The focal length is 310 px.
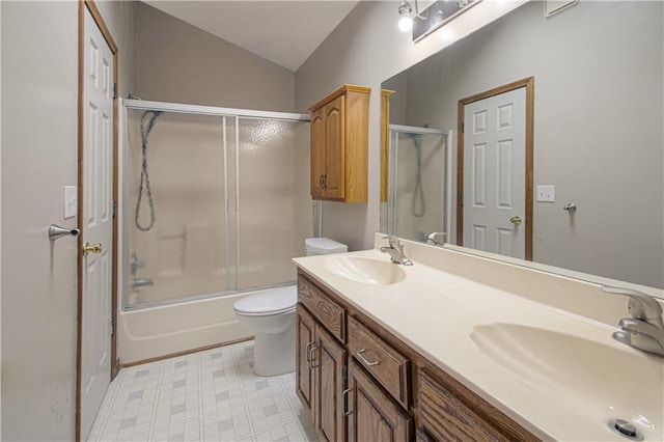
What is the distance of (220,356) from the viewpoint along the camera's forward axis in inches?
87.0

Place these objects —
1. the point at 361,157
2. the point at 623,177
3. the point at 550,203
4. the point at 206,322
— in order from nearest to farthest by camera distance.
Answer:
the point at 623,177 < the point at 550,203 < the point at 361,157 < the point at 206,322

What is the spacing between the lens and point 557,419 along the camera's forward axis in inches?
18.2

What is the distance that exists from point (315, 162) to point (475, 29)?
52.4 inches

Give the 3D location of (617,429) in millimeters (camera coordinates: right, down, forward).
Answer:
(467, 340, 503)

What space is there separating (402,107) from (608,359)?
1.41 meters

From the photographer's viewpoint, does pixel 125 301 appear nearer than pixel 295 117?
Yes

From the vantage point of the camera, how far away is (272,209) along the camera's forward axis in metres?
2.83

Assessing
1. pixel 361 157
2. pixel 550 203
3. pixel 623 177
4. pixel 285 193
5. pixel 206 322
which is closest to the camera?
pixel 623 177

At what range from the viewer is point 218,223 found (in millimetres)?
2654

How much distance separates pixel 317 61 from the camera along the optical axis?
2.78 metres

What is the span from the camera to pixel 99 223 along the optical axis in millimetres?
1613

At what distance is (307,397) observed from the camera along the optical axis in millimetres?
1420

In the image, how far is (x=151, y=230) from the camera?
241 cm

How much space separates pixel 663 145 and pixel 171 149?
2.75m

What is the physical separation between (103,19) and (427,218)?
1959 millimetres

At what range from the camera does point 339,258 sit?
5.27 ft

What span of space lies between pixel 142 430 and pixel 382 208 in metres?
1.70

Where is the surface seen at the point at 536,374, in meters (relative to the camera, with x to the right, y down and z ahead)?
(0.47, 0.35, 0.71)

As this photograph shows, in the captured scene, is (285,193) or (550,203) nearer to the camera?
(550,203)

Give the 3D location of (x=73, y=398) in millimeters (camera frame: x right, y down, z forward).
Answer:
(-1035, 711, 1231)

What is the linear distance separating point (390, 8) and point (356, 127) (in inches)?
26.0

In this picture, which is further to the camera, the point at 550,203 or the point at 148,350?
the point at 148,350
